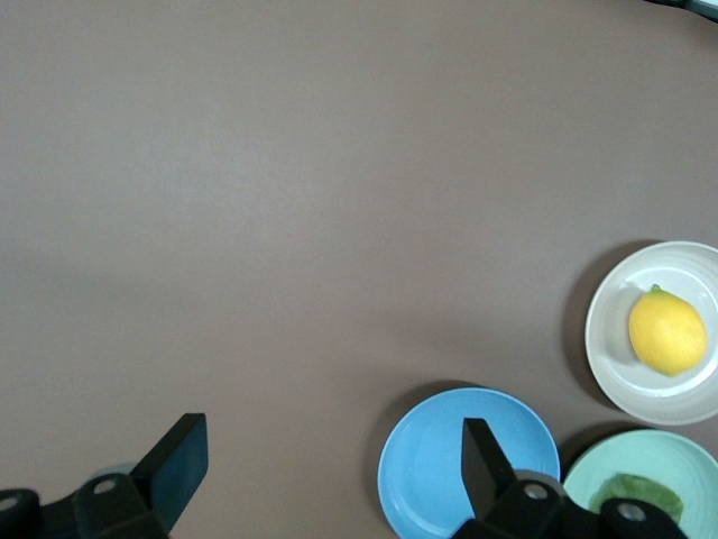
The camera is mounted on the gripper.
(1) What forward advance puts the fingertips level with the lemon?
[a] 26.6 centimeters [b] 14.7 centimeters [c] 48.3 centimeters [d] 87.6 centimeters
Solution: a
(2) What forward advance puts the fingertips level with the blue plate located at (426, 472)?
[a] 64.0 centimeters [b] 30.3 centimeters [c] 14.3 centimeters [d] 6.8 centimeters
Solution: b
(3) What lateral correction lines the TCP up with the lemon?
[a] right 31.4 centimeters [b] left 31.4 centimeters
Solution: a
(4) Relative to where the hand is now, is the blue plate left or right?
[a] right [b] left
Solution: a
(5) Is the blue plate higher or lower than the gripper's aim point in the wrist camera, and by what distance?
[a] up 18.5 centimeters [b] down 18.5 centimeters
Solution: b
